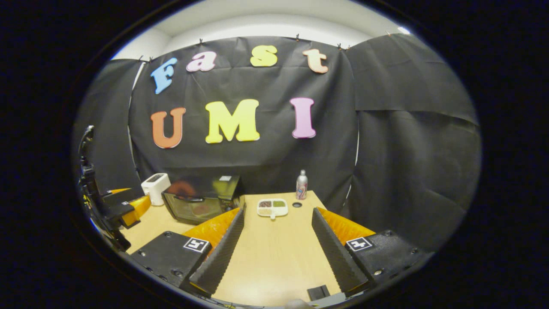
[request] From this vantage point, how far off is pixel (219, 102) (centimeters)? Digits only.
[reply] 78.0
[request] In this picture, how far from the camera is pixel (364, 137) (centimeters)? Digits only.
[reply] 80.1
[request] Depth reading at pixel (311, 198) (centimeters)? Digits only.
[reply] 75.3
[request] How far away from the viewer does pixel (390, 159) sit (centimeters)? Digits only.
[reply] 58.2
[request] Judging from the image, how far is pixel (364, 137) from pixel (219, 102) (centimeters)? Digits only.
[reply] 101.6
